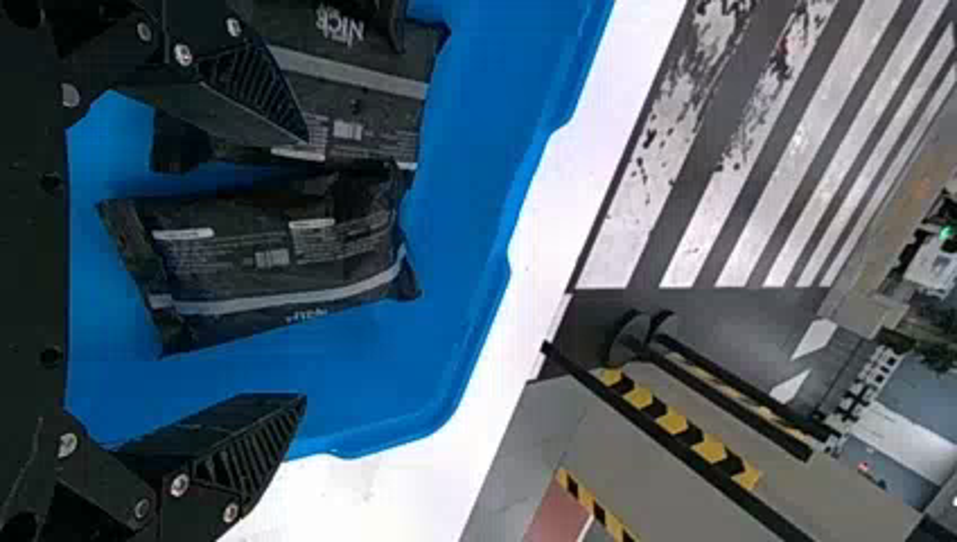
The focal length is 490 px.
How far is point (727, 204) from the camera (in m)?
2.552
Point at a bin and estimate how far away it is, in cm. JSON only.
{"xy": [380, 357], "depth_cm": 32.0}
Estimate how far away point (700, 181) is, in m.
2.233
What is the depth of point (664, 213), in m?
2.158
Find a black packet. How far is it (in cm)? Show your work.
Location: (253, 258)
Opposite edges: (253, 187), (275, 325)
Size in pixels = √((275 - 253)² + (325 - 187)²) = 140 px
Actual size ≈ 6.8 cm
Distance from the camera = focal length × actual size / size in pixels = 490 × 6.8 / 140 = 23.8 cm
